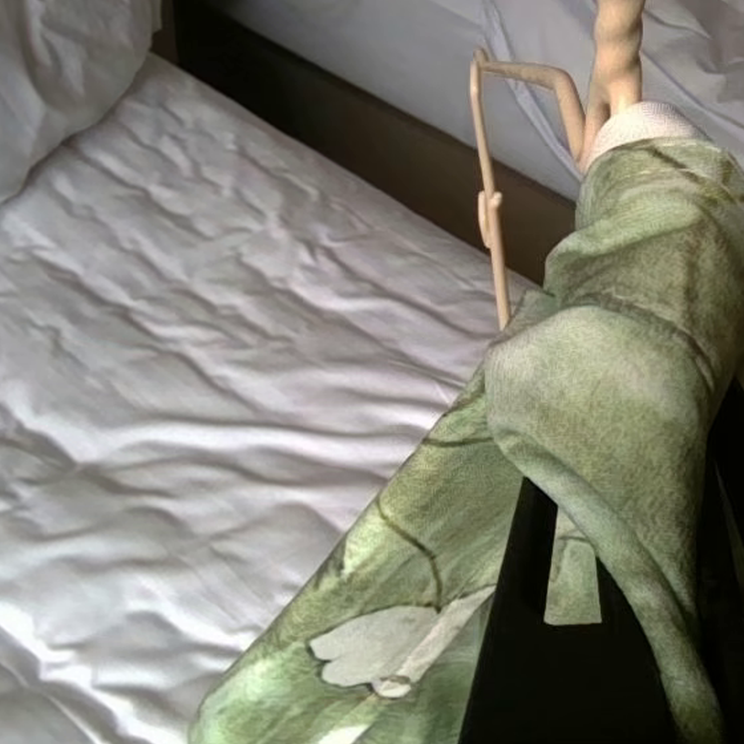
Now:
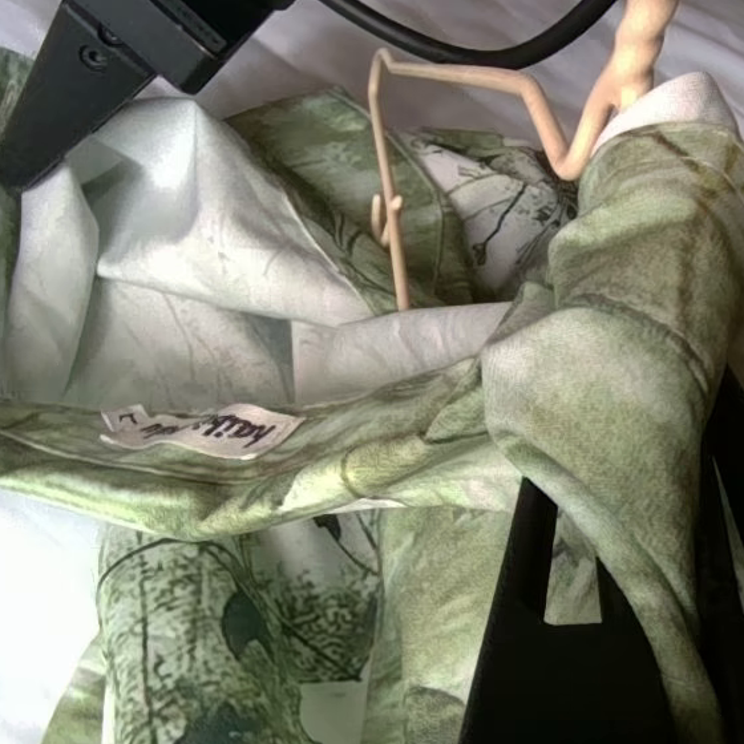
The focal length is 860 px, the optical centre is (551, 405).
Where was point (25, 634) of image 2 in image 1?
out of view
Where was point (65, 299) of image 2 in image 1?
out of view
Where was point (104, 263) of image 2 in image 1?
out of view
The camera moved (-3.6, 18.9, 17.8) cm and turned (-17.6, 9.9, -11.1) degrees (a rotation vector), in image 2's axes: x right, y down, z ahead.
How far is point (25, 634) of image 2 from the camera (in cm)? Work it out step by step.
Same point in image 1: out of view, so can't triangulate
Estimated depth ≈ 26.2 cm
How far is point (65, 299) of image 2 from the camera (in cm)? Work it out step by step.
Same point in image 1: out of view, so can't triangulate
Estimated depth ≈ 27.2 cm
